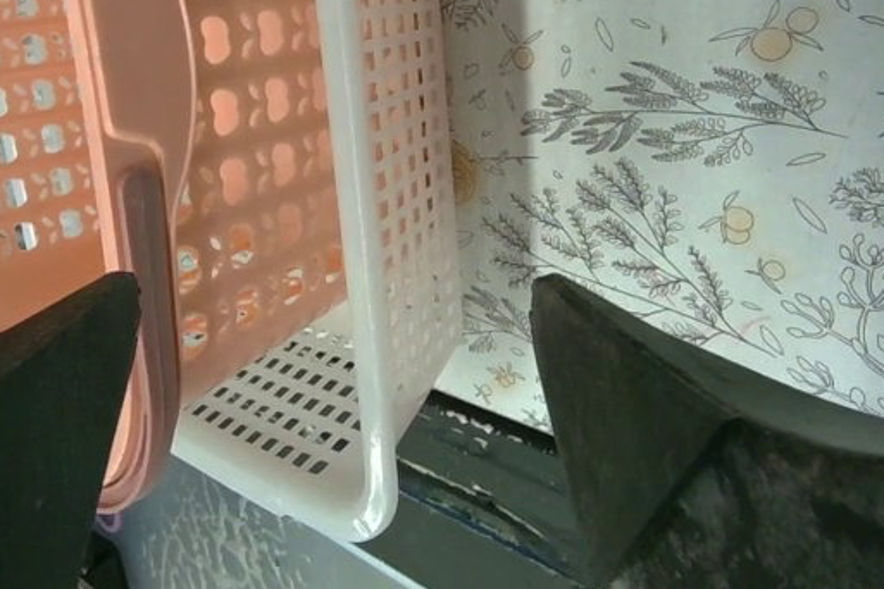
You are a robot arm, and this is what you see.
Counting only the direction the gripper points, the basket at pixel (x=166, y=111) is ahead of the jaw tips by 0.064 metres.
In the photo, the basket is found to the left of the gripper.
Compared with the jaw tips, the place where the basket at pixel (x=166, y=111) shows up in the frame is higher.
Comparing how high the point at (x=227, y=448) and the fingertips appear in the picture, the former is lower.
